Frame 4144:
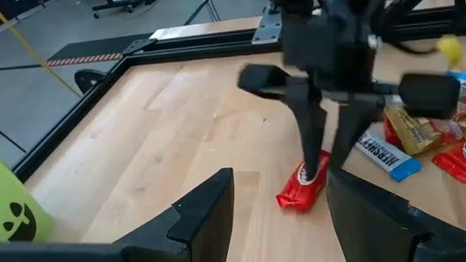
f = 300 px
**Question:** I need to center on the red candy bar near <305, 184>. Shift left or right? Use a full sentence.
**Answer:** To line up with the red candy bar near <305, 184>, the gripper must shift right.

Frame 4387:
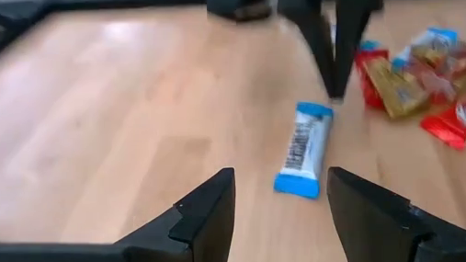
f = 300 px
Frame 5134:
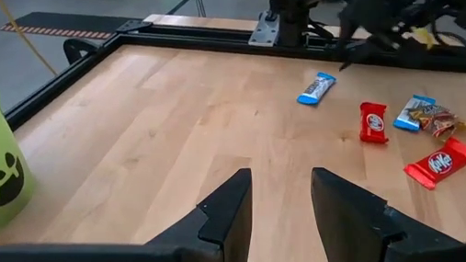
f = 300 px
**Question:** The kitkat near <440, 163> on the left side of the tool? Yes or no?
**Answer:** no

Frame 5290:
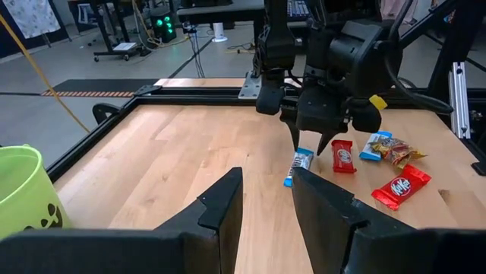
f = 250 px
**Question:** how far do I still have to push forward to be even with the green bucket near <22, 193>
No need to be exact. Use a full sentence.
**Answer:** The approach depth from the fingertips to the green bucket near <22, 193> is about 13cm.

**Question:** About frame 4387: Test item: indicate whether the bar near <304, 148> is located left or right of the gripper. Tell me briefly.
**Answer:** The bar near <304, 148> lies to the gripper's right.

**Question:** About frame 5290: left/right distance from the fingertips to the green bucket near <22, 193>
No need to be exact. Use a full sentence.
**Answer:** The left/right displacement of the green bucket near <22, 193> relative to the tool tip is 25cm to the left.

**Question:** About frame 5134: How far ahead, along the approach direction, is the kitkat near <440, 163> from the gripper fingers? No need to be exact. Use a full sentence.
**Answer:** The forward distance from the fingertips along the approach axis to the kitkat near <440, 163> is 23cm.

